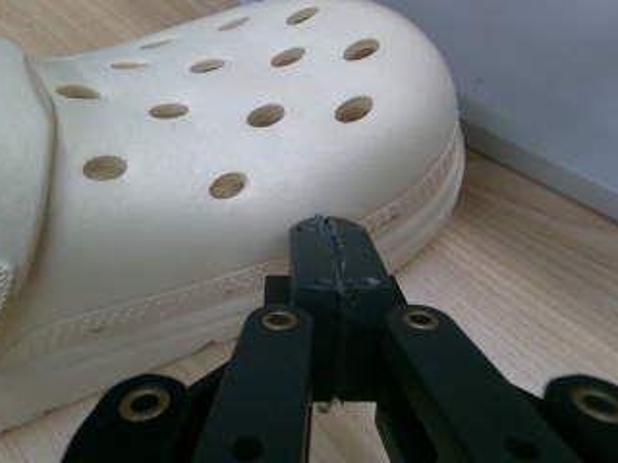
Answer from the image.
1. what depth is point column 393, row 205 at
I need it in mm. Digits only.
115
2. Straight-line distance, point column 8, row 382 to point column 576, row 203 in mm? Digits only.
195
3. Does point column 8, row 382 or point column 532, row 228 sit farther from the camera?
point column 532, row 228
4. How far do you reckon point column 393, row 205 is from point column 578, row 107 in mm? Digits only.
104
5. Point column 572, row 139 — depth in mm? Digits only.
159
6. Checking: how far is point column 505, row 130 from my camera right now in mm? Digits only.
164
